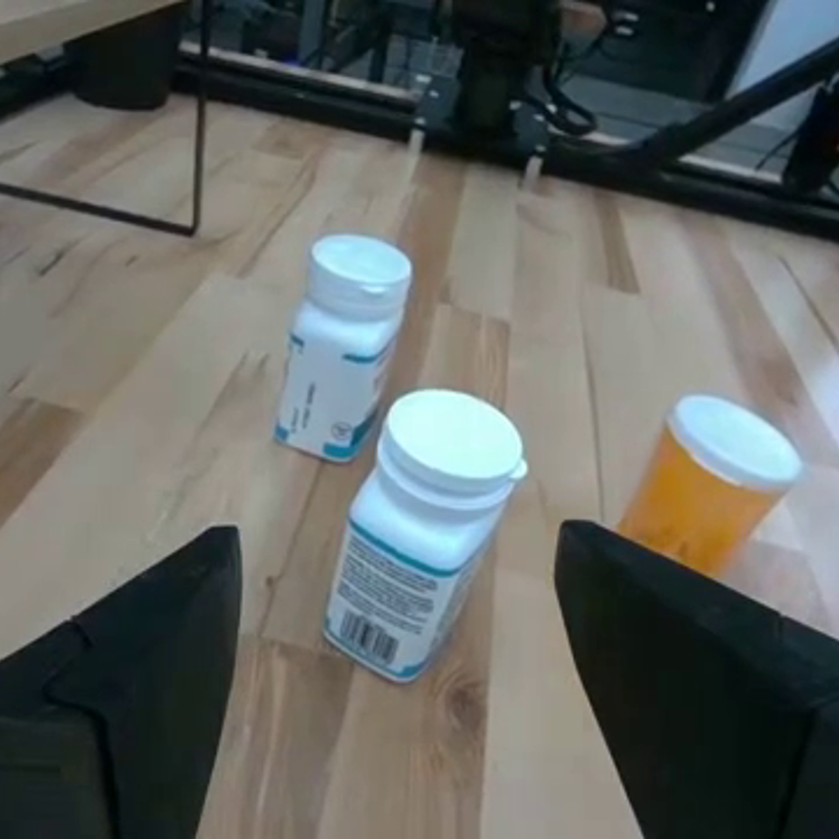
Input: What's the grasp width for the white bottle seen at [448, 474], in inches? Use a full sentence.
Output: Side to side, the width of the white bottle seen at [448, 474] is about 1.5 in.
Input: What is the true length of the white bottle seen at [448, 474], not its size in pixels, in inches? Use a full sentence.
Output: Measured end to end, the white bottle seen at [448, 474] is approximately 3.6 in.
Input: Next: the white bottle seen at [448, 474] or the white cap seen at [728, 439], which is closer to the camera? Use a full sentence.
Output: Looking at the white bottle seen at [448, 474] and the white cap seen at [728, 439], the camera sits closer to the white bottle.
